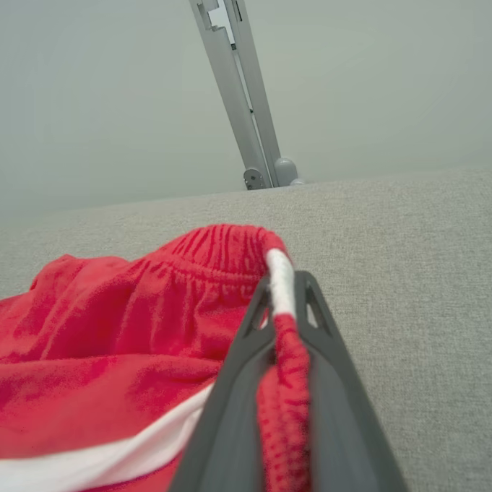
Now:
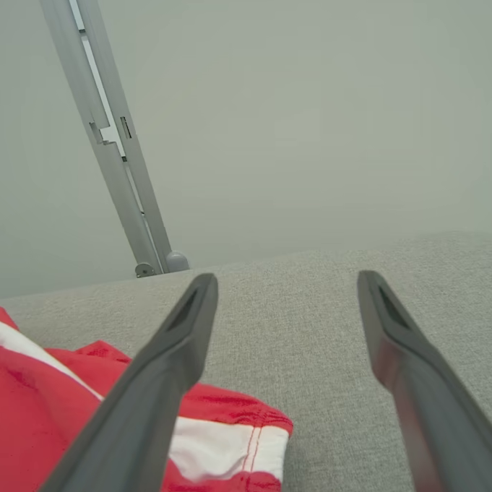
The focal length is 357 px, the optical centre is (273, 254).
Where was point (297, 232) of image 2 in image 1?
[426, 137]
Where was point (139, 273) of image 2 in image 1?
[247, 179]
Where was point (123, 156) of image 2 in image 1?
[232, 43]
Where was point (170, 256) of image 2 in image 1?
[279, 162]
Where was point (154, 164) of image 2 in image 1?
[265, 52]
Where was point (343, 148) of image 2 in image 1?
out of view
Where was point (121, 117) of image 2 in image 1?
out of view
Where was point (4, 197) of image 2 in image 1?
[118, 94]
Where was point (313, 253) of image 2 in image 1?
[464, 174]
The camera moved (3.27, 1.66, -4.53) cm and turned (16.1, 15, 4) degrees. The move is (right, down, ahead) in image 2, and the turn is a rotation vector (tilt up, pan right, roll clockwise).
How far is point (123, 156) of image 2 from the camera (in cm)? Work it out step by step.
Match in image 1: (232, 43)
Lens distortion: small
Corrected for the turn = (232, 43) rotated by (-16.1, -15, -4) degrees = (131, 159)
Shift in x = 131 - 123 = 8 px, too small to triangulate
Depth ≈ 61.3 cm
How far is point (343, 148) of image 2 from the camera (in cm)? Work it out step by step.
Match in image 1: out of view, so can't triangulate
Depth ≈ 63.2 cm
